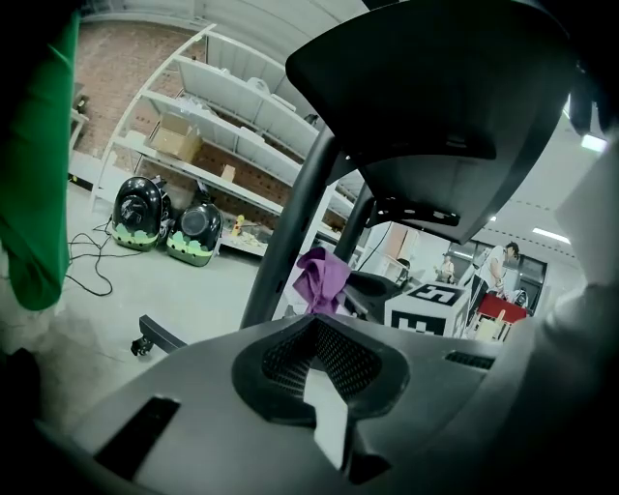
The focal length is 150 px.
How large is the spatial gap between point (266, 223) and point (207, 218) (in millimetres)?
1060

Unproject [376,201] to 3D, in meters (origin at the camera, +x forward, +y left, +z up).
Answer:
(0.346, -0.166, 0.110)

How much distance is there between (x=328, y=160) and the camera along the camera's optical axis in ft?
0.65

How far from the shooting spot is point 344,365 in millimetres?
72

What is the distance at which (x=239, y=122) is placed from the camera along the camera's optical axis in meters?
1.30

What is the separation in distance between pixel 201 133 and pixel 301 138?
1.05 metres

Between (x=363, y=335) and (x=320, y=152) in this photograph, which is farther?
(x=320, y=152)

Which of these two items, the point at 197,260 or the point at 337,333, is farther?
the point at 197,260

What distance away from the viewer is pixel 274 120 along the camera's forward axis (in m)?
1.19

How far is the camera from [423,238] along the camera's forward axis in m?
4.42

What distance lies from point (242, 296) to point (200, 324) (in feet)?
1.09

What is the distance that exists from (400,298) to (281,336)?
12.3 centimetres

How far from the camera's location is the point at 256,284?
208mm

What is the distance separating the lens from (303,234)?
0.21m

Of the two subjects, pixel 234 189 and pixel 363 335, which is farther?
pixel 234 189

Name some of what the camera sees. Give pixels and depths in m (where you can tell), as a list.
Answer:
- cloth (322, 279)
- post (289, 242): 0.200 m

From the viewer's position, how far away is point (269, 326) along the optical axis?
85 millimetres

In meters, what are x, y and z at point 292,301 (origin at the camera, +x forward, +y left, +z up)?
(0.891, 0.121, -0.361)
